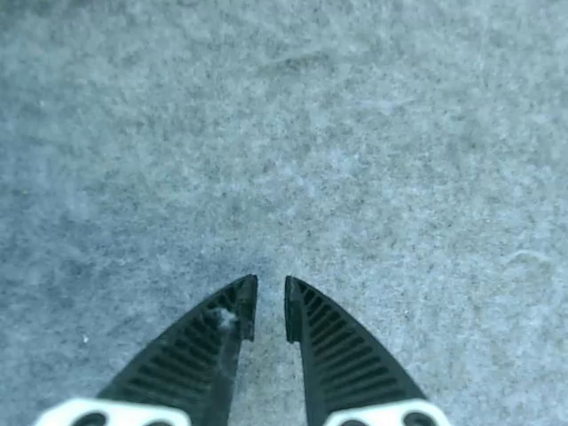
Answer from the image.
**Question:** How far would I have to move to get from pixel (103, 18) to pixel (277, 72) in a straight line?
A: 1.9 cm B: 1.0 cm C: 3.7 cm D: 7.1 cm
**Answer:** D

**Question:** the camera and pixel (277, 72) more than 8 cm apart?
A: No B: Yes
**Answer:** B

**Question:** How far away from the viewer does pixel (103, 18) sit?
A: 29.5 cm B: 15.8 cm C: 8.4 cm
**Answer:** B

